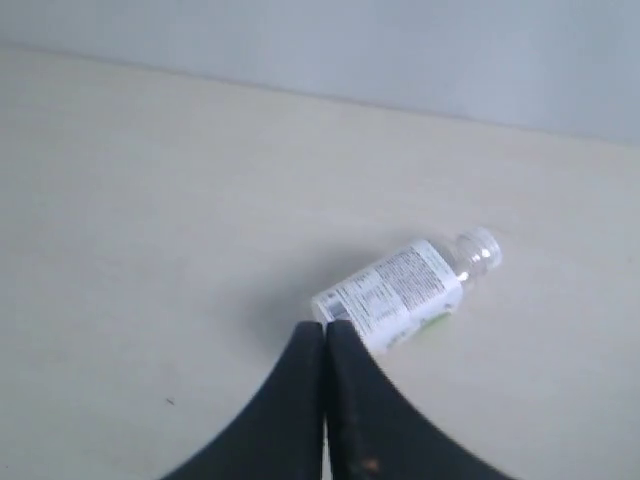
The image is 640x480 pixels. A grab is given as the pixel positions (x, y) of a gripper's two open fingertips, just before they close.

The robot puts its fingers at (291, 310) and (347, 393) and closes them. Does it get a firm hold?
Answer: No

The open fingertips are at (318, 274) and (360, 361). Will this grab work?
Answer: No

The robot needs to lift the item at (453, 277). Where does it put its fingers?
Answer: [[384, 254], [445, 328]]

